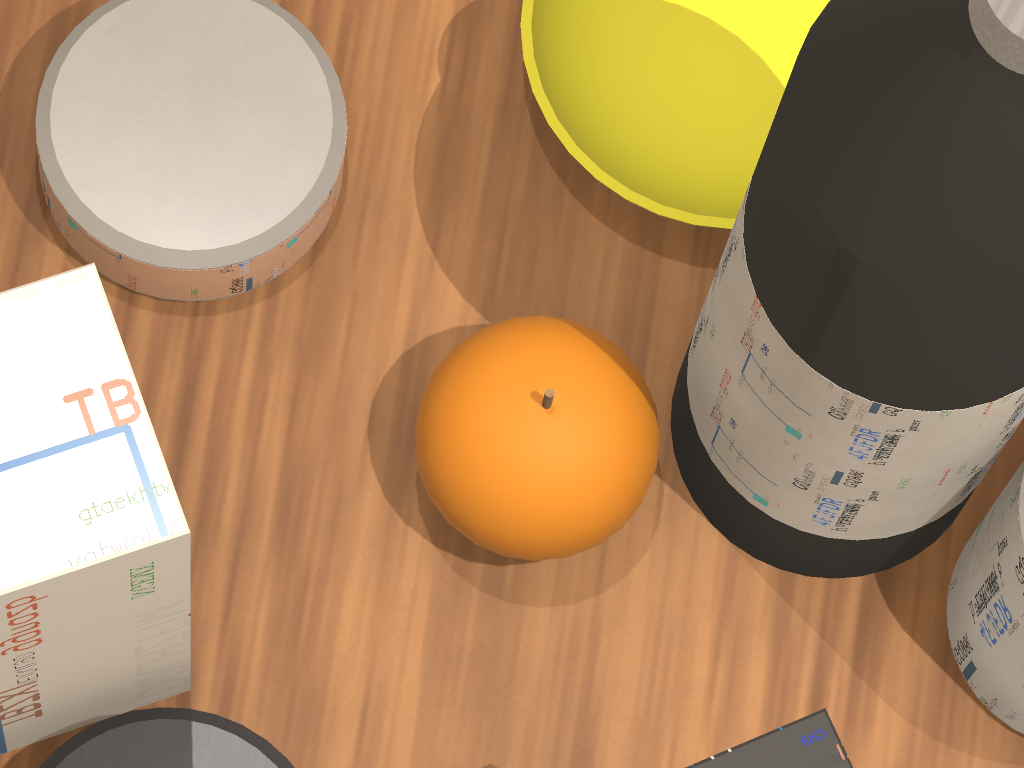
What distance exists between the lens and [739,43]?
1.149 metres

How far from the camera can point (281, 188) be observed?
3.582ft

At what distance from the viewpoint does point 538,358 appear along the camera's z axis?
105.7 centimetres

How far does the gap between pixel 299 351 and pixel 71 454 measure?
187 mm

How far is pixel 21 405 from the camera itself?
0.938 meters

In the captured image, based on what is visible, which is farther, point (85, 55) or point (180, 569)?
point (85, 55)

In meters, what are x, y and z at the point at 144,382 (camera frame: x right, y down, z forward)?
(-0.101, 0.000, 1.109)

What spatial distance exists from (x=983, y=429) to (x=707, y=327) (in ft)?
0.280

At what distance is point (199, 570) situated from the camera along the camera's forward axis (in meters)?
1.094

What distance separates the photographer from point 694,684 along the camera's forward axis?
1095 mm

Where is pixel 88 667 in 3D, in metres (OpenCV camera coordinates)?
(-0.107, 0.072, 1.019)

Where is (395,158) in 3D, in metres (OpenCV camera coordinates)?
(-0.033, -0.064, 1.134)

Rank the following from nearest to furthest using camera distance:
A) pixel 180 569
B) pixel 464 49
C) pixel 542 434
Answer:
1. pixel 180 569
2. pixel 542 434
3. pixel 464 49

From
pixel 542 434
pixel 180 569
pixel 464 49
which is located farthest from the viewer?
pixel 464 49

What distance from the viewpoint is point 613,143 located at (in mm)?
1132

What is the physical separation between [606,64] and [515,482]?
151 millimetres

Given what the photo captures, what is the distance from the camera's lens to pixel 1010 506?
1018 millimetres

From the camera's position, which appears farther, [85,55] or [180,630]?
[85,55]

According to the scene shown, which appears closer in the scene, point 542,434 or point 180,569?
point 180,569

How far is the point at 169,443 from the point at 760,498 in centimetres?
16.6

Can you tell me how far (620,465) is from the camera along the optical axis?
3.470 ft

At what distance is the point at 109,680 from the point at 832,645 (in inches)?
7.93

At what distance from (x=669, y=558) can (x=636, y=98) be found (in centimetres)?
13.4
